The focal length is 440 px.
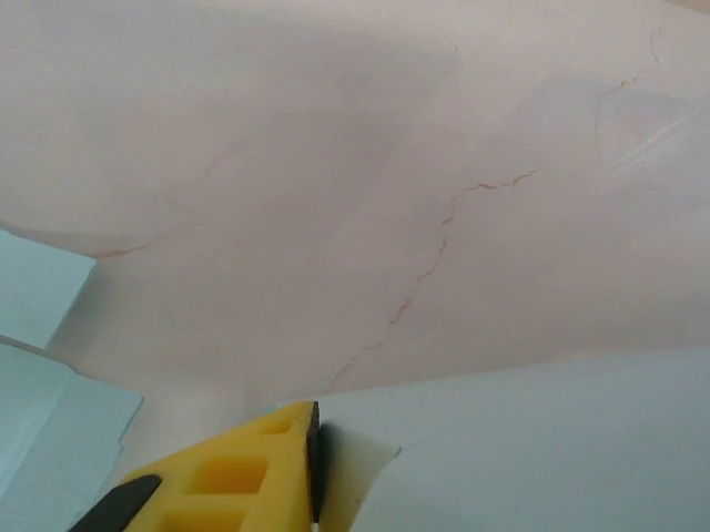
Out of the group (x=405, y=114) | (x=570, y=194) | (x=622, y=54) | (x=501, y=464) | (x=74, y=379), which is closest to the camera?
(x=501, y=464)

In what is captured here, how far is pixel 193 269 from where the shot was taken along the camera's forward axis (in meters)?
0.19

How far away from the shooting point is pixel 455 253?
0.24m

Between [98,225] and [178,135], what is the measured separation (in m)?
0.06

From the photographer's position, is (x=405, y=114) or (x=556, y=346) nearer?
(x=556, y=346)

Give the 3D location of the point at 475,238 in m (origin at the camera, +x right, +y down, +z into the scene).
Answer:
(0.068, -0.015, 0.247)

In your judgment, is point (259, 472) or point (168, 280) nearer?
point (259, 472)

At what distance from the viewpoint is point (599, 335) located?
0.25 meters

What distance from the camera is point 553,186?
28.1cm

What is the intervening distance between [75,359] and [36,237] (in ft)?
0.18

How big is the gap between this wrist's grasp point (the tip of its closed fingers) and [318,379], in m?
0.10

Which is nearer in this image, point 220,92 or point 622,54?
point 220,92

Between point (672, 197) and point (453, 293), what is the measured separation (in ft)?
0.70

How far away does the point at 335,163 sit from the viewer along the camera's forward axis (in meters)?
0.23

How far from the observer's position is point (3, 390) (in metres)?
0.15

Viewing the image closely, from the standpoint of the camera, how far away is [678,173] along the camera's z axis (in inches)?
13.05

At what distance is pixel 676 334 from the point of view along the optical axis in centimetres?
27.3

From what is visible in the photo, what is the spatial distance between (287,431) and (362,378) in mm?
123

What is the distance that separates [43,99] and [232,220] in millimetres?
100

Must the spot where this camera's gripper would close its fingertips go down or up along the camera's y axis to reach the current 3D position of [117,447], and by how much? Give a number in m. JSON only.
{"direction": "down", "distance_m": 0.023}

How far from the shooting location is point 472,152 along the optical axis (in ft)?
0.88

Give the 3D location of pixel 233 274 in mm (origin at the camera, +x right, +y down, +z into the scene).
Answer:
(-55, 4, 197)

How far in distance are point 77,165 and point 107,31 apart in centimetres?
7.8

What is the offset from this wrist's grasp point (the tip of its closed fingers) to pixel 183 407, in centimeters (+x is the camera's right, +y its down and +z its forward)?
(-7.0, 2.2, 7.9)

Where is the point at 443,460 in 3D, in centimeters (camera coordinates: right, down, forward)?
(1.3, 3.0, 6.7)

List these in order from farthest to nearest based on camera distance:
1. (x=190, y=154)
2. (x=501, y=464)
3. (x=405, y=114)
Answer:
(x=405, y=114) > (x=190, y=154) > (x=501, y=464)

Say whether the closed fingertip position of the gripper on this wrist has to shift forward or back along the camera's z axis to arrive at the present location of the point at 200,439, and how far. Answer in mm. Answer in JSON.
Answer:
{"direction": "forward", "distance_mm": 77}
